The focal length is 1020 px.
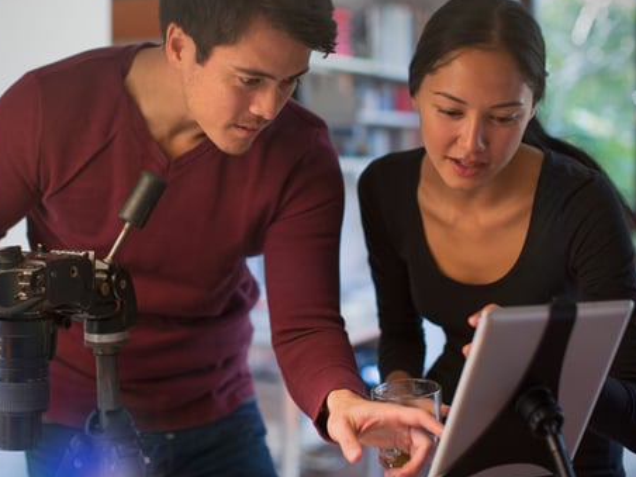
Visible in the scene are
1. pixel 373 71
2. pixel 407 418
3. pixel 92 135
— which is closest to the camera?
pixel 407 418

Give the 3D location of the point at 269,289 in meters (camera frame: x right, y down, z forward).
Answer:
(-0.07, 0.07, 1.43)

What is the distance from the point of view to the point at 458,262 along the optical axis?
4.74 ft

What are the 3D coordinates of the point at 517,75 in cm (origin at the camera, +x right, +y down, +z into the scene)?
(26, -21, 134)

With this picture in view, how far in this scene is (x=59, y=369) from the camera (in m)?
1.47

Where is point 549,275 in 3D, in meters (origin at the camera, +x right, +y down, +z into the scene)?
(0.31, 0.05, 1.37)

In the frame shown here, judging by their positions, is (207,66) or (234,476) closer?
(207,66)

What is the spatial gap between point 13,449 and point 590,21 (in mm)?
6280

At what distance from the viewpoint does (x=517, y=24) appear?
4.50 ft

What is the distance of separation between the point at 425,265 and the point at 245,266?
0.30 metres

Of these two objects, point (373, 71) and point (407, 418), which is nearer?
point (407, 418)

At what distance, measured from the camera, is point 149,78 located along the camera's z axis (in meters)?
1.42

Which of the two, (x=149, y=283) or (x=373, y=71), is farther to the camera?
(x=373, y=71)

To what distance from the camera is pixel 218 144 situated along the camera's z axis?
1.28 meters

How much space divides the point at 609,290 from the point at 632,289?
0.04 meters

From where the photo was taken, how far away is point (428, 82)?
4.55ft

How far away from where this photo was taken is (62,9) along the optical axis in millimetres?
2384

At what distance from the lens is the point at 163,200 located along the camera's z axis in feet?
4.61

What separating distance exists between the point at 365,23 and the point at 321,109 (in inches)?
31.3

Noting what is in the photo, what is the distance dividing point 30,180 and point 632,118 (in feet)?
19.1

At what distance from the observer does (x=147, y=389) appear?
147cm

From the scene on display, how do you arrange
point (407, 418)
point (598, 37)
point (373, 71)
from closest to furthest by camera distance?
1. point (407, 418)
2. point (373, 71)
3. point (598, 37)

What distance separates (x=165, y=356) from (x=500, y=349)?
2.24 ft
